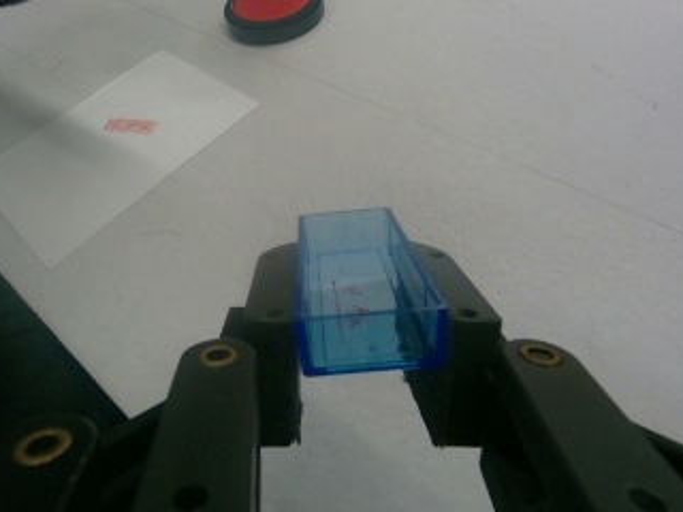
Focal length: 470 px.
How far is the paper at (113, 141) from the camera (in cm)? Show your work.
True size ≈ 14.5 cm
Opposite edges: (11, 222), (200, 73)
Apparent size = √((200 - 11)² + (222 - 73)²) = 241 px
Distance = focal length × true size / apparent size = 470 × 14.5 / 241 = 28.3 cm
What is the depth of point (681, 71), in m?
0.24
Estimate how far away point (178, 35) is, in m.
0.33
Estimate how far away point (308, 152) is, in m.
0.25
